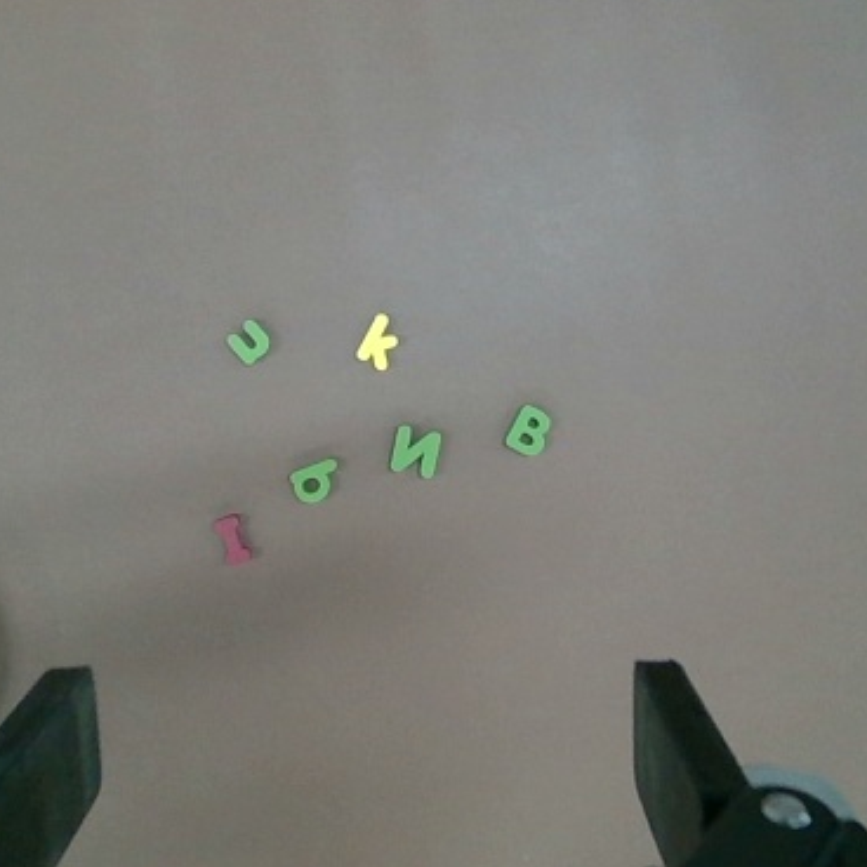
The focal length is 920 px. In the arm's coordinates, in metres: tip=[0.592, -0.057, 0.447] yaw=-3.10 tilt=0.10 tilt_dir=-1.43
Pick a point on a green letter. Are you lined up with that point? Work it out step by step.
Green letter: at (429, 446)
Spot straight below the gripper: (411, 424)
Offset right in the picture ≈ 0.012 m
Offset up in the picture ≈ -0.015 m
Picture right, in the arm's axes = (cos(yaw), sin(yaw)) = (cos(-3.10), sin(-3.10)) = (-0.999, -0.042)
Picture up, in the arm's axes = (-sin(yaw), cos(yaw)) = (0.042, -0.999)
Move = offset right * picture right + offset up * picture up = 0.012 * (-0.999, -0.042) + (-0.015) * (0.042, -0.999) = (-0.013, 0.014) m
Target = tip + move = (0.592, -0.057) + (-0.013, 0.014) = (0.579, -0.043) m
Length of the move = sqrt((-0.013)^2 + 0.014^2) = 0.019 m
Lined up (within 0.02 m)? 0.019 < 0.02, so yes
